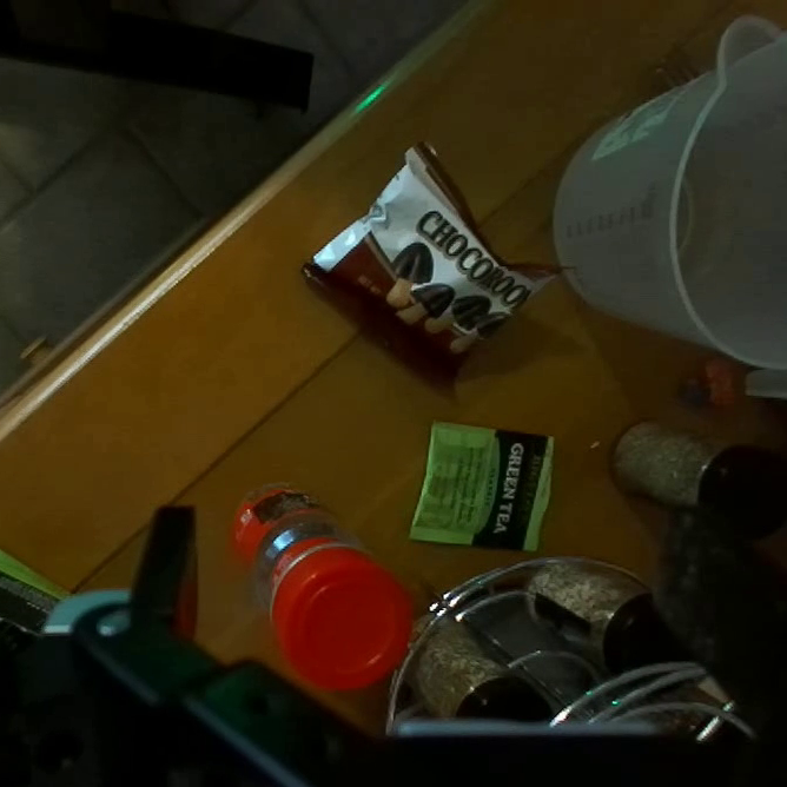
the red-capped jar seen at (334,596) z distance from camera (cm)	33
the snack packet seen at (411,275) distance from viewpoint (cm)	42
the red-capped jar seen at (334,596) real width (cm)	5
